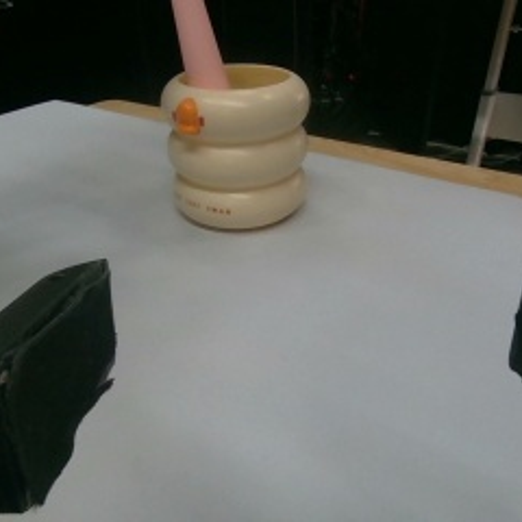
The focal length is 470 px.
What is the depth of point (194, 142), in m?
0.31
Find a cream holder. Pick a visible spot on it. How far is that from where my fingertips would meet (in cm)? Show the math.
Where the fingertips would meet: at (302, 288), depth ≈ 11.2 cm
Cream holder: at (238, 135), depth ≈ 30.1 cm
Forward = object depth − fingertip depth = 30.1 − 11.2 = 18.9 cm
Right of the fingertips ≈ -2.6 cm
Down from the fingertips ≈ -8.6 cm
Total distance = √(forward² + right² + down²) = √(18.9² + (-2.6)² + (-8.6)²) = 20.9 cm
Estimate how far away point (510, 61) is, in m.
1.70
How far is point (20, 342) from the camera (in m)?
0.07
